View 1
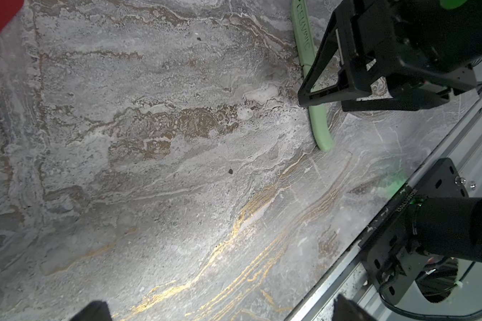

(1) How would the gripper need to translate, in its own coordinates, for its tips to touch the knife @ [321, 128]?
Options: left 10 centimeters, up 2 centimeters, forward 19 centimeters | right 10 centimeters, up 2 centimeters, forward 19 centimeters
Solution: right 10 centimeters, up 2 centimeters, forward 19 centimeters
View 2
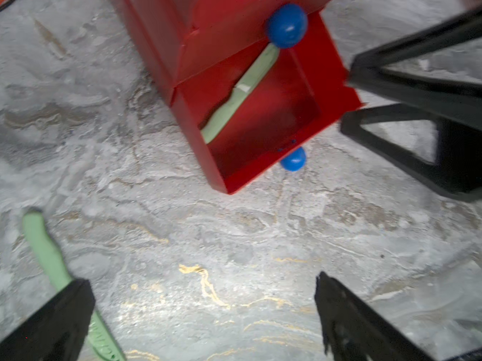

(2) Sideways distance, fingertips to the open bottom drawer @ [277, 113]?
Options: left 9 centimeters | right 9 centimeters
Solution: right 9 centimeters
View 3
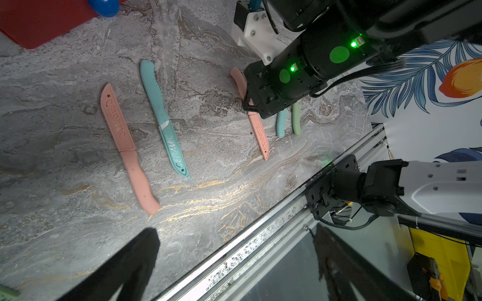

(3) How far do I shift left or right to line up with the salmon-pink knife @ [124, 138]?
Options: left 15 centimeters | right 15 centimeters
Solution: left 15 centimeters
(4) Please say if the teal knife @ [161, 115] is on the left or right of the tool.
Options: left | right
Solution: left
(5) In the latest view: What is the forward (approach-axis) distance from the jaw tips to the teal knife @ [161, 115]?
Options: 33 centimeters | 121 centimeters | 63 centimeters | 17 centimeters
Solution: 17 centimeters
